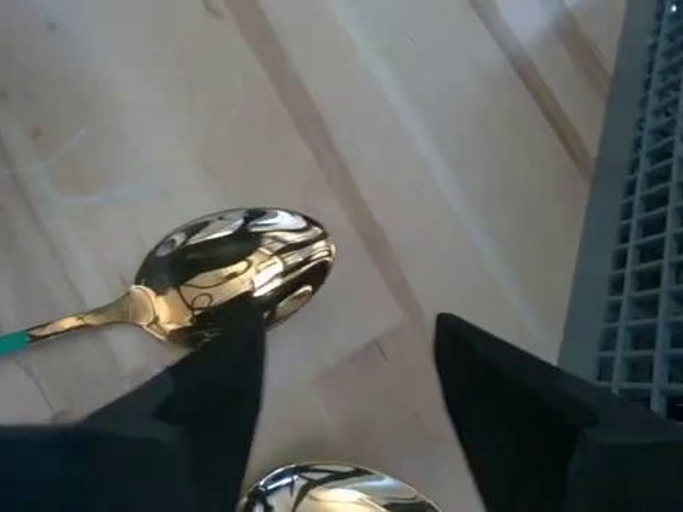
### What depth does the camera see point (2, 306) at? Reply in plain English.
Along the camera's viewing axis, point (2, 306) is 5.2 inches out.

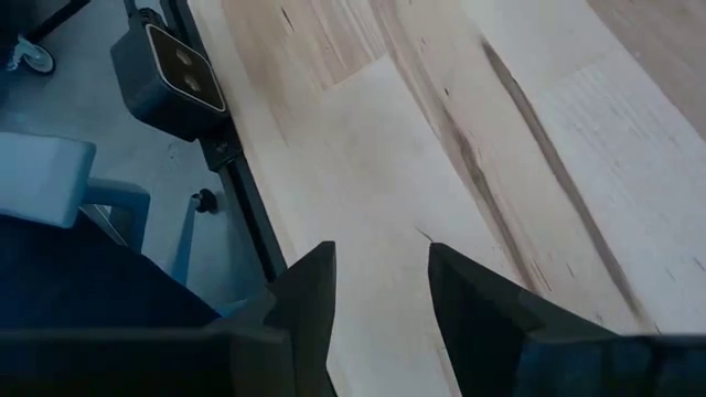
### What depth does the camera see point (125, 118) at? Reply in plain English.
Along the camera's viewing axis, point (125, 118) is 50.9 inches out.

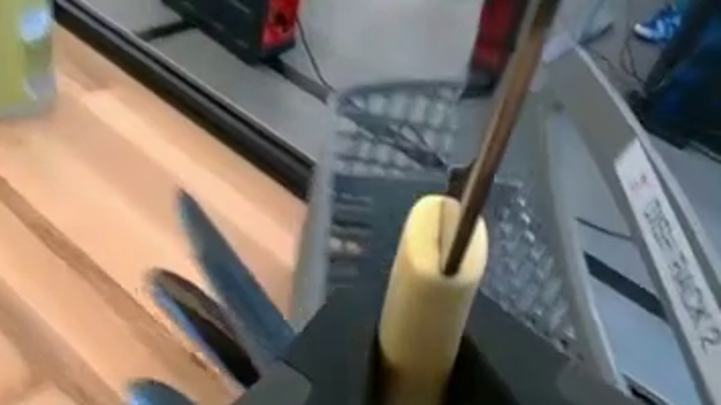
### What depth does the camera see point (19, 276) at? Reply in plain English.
Along the camera's viewing axis, point (19, 276) is 14.2 inches out.

